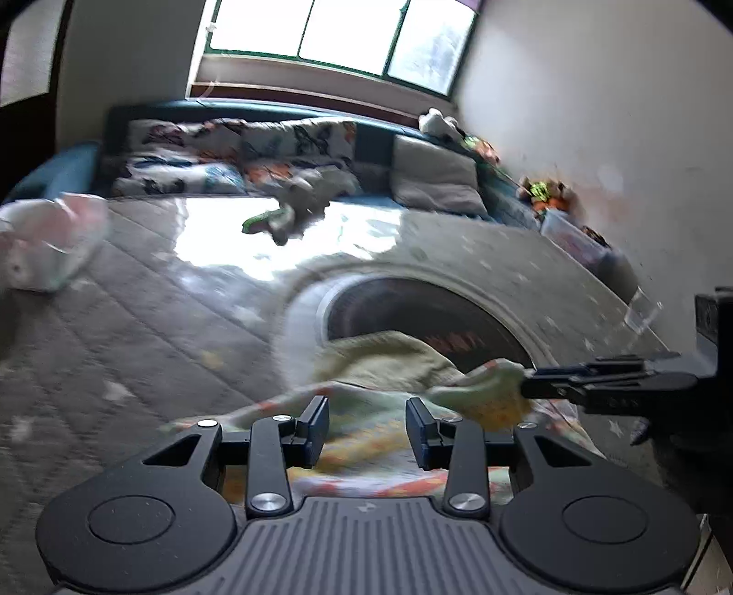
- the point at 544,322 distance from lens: 42.2 cm
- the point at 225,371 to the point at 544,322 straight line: 39.6 cm
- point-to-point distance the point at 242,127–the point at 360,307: 145.9 cm
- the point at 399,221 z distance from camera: 55.9 cm
